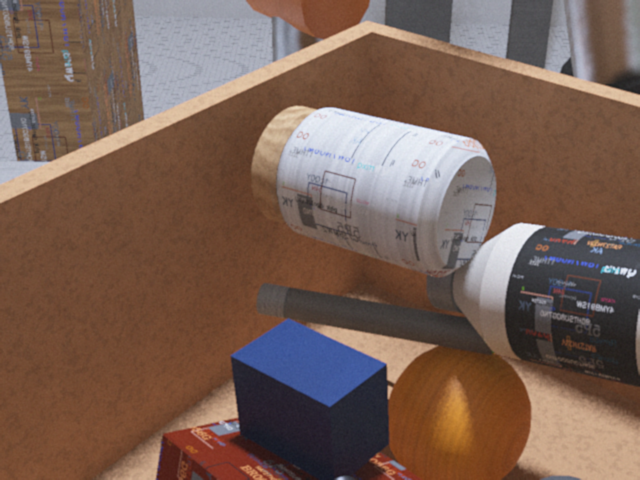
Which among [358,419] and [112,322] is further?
[112,322]

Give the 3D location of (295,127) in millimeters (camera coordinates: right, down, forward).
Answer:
(-11, -51, 461)

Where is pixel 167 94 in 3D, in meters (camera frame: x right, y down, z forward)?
(-0.465, -0.443, 3.088)

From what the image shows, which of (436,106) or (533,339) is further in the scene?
(436,106)

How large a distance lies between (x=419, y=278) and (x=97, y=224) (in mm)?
236

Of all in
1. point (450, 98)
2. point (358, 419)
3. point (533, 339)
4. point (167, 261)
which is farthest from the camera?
point (450, 98)

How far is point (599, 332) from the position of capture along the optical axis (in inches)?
15.56

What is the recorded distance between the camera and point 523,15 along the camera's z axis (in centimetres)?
298.2

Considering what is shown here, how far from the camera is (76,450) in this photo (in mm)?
485

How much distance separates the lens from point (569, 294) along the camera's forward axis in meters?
0.403

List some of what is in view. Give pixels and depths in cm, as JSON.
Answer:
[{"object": "jar", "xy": [376, 187], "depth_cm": 42.2}, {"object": "marker", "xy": [370, 317], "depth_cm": 47.7}]

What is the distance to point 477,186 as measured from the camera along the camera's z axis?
0.433m

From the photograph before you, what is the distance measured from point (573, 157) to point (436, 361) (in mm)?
130

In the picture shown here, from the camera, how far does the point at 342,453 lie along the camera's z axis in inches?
14.75

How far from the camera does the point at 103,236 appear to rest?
450 mm

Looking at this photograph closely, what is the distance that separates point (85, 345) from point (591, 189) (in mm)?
261

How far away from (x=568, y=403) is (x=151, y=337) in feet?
0.747

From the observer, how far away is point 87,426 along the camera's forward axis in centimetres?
48.5
